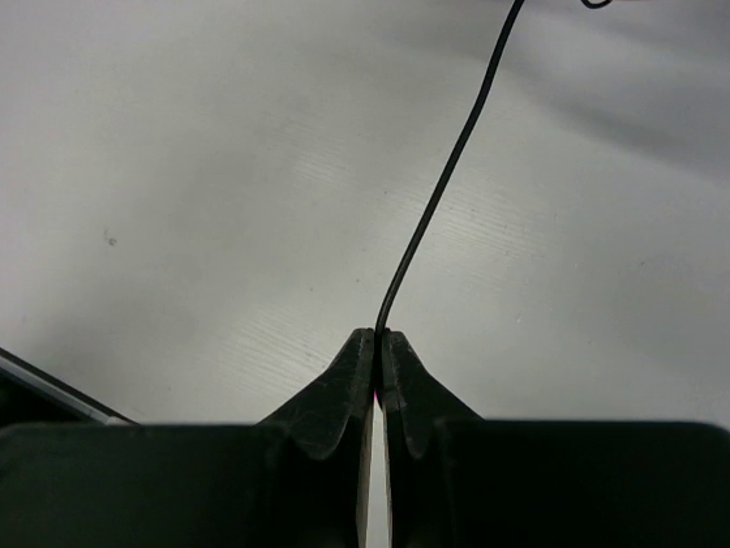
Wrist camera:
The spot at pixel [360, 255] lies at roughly 42 cm from the camera.
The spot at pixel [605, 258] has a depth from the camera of 38 cm.
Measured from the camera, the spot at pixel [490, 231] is 40 cm away.
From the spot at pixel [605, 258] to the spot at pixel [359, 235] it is 19 cm.
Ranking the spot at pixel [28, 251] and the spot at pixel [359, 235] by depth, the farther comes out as the spot at pixel [28, 251].
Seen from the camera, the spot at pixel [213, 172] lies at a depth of 46 cm.
